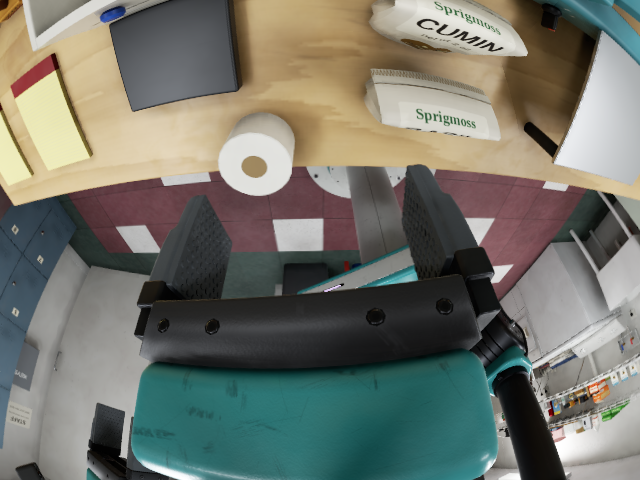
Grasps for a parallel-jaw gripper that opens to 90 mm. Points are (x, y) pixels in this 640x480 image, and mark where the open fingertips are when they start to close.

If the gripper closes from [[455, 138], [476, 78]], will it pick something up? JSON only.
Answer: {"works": true}

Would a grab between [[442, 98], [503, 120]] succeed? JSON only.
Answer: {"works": false, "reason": "finger_hits_object"}

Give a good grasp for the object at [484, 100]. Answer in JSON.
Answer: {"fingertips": [[431, 139], [454, 68]]}

